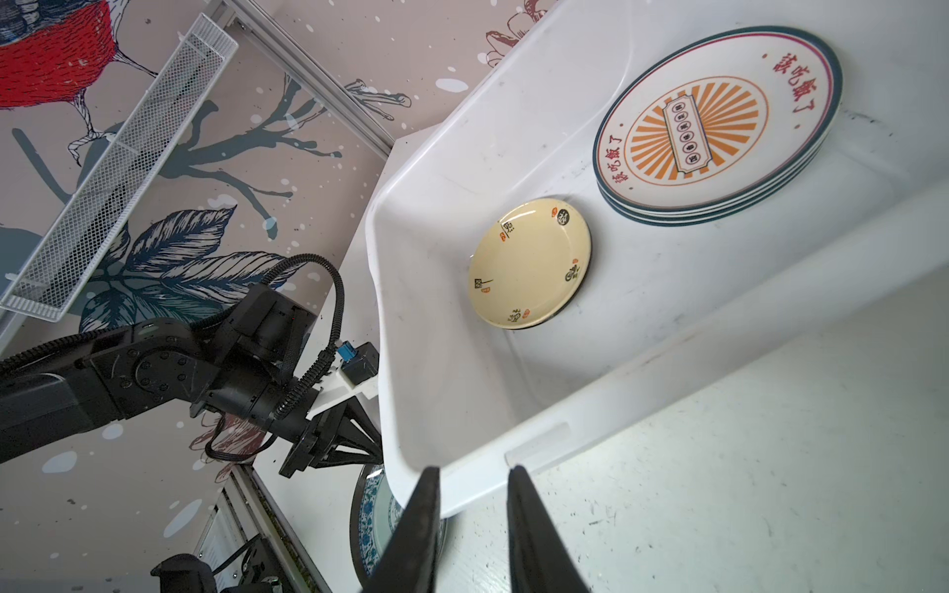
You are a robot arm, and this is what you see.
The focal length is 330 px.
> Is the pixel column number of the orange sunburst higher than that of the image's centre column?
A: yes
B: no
A
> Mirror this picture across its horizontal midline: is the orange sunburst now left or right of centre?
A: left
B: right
B
